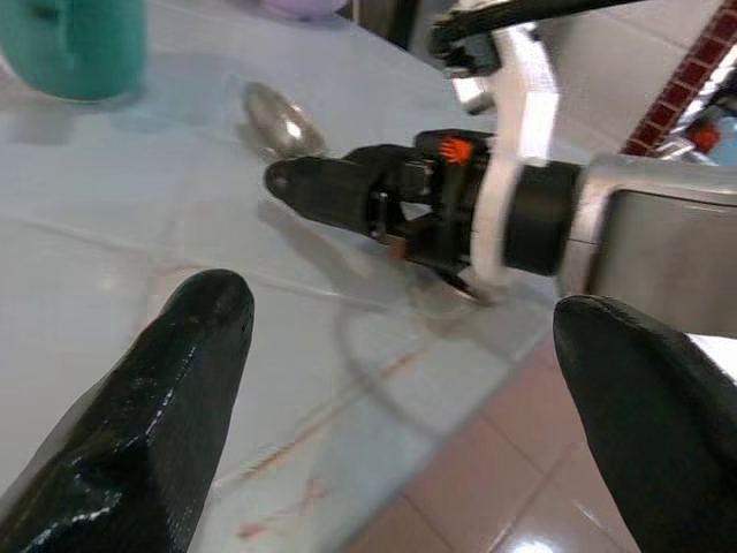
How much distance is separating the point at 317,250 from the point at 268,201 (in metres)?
0.043

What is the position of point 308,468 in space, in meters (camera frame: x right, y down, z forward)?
(-0.021, 0.063, 0.149)

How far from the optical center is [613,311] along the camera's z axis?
8.7cm

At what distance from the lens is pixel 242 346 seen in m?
0.095

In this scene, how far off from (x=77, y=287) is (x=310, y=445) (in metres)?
0.107

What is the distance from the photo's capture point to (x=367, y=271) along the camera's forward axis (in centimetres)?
22.2

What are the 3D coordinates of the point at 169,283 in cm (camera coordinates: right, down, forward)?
(-8.2, 0.4, 18.9)

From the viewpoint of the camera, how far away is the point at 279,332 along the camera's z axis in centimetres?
18.6

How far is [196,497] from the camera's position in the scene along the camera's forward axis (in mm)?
72

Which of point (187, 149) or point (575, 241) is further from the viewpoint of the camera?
point (187, 149)

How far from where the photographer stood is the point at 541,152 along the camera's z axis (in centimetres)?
18.7

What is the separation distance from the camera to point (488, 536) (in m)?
0.872

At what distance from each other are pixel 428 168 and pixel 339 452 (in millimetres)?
116

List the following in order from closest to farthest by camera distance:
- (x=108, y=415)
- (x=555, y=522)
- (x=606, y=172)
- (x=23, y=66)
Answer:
(x=108, y=415), (x=606, y=172), (x=23, y=66), (x=555, y=522)

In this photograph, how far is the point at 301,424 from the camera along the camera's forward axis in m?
0.160

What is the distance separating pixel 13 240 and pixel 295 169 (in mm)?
119

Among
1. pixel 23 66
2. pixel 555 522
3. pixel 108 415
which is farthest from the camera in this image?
pixel 555 522

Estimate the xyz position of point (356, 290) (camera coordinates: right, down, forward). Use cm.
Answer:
(-0.7, 0.8, 21.2)

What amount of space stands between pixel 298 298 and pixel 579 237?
115mm

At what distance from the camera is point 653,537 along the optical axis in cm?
6.8

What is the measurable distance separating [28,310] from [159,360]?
0.438 ft

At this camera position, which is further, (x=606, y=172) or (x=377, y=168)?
(x=377, y=168)

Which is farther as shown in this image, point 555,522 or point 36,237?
point 555,522
